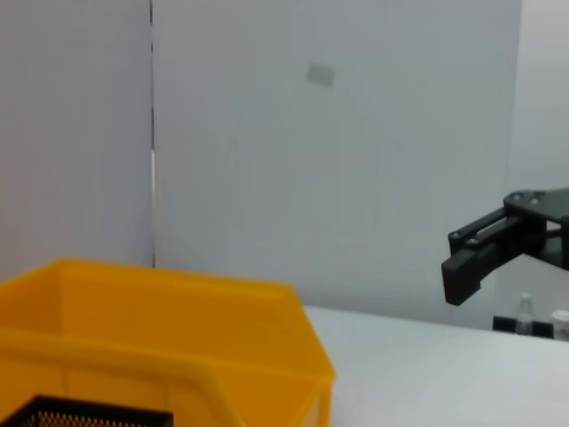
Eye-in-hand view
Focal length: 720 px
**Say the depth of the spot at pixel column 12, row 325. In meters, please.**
0.490 meters

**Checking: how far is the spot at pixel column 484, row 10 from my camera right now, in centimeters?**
72.6 centimeters

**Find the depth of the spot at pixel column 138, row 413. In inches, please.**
13.3 inches

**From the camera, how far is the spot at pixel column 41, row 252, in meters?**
0.608 meters

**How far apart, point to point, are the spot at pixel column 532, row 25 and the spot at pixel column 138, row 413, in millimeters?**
2353 millimeters

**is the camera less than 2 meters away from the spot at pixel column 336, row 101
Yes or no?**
yes

